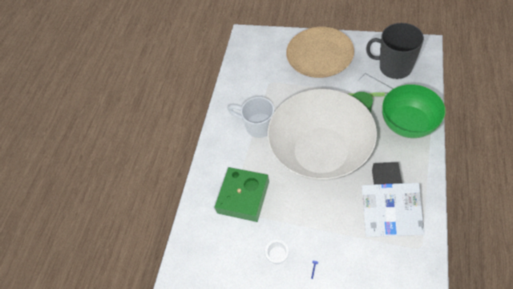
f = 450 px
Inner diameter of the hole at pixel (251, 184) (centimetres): 3 cm
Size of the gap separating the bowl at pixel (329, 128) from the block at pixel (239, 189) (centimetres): 4 cm
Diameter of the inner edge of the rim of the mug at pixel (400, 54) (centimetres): 9 cm
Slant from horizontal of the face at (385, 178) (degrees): 0°
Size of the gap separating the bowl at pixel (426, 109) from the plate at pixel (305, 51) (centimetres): 13 cm
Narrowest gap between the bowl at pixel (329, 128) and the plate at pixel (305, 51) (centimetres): 9 cm
